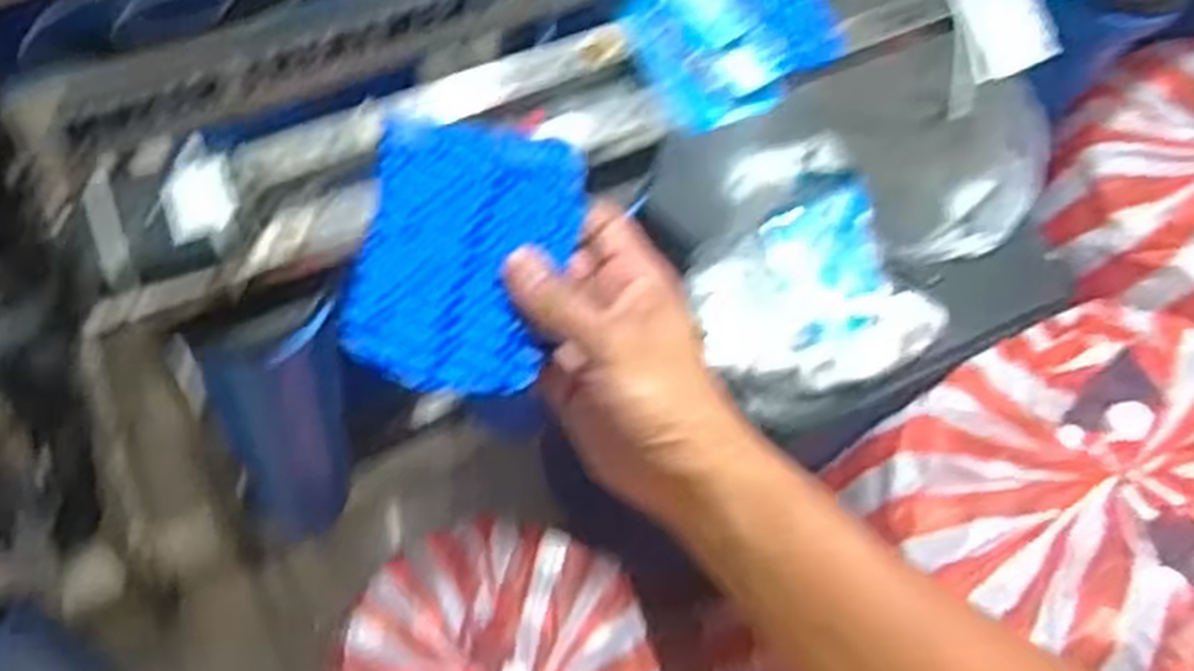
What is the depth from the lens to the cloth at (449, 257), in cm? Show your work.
Edge pixels: (490, 125), (423, 393)
True size across the view ≈ 12.4 cm
Size in pixels = √((490 − 423)² + (393 − 125)²) = 276 px
Focal length ≈ 1110 px
Distance = focal length × true size / size in pixels = 1110 × 12.4 / 276 = 49.9 cm
